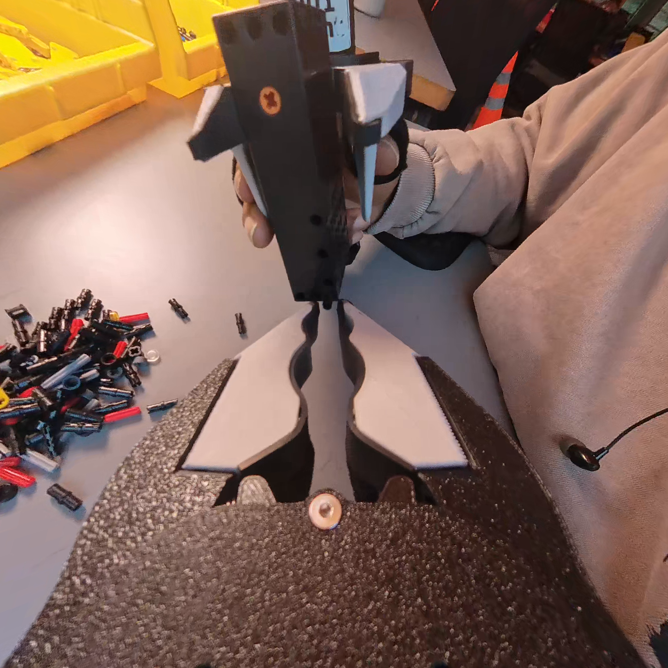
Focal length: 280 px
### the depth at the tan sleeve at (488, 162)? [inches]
11 inches

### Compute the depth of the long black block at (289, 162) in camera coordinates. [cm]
10 centimetres

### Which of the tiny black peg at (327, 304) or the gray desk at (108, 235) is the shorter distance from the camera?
the tiny black peg

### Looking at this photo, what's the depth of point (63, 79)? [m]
0.22 metres

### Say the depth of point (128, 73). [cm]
27 centimetres

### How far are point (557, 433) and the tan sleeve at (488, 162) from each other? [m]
0.25 metres

